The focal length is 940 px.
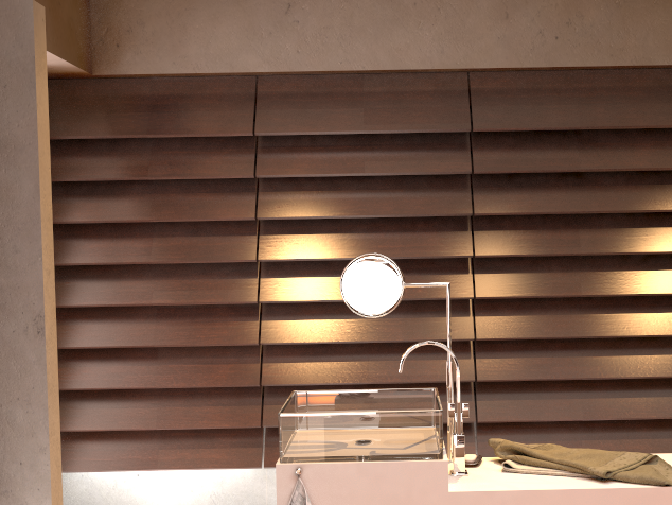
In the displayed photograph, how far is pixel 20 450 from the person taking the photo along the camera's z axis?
306cm

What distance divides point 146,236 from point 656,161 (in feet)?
7.70

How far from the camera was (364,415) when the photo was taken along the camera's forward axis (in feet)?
7.59

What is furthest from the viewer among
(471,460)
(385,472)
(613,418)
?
(613,418)

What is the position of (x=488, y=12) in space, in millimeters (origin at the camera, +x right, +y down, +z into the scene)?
(695, -1095, 4281)

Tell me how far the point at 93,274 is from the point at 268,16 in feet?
4.68

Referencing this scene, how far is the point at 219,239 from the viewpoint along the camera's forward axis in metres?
4.35

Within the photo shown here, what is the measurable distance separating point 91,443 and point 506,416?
1.92m

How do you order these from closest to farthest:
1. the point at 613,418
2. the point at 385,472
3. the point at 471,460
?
the point at 385,472
the point at 471,460
the point at 613,418

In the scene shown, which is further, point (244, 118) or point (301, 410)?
point (244, 118)

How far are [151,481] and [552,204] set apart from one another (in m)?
2.29

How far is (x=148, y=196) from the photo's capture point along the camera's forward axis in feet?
14.3

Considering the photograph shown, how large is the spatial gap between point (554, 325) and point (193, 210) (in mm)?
1725

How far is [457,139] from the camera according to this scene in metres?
4.31

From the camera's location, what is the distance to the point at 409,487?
2.31m

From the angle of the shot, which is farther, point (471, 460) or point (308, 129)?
point (308, 129)

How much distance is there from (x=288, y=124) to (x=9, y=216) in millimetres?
1557

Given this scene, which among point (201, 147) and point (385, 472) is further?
point (201, 147)

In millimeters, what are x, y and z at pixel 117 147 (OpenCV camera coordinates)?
(-996, -476, 4399)

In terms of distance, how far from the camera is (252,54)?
14.3ft

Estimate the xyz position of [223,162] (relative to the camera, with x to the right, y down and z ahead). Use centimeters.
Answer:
(-51, -40, 432)

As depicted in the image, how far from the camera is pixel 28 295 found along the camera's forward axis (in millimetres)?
3046

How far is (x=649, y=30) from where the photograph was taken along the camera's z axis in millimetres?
4233
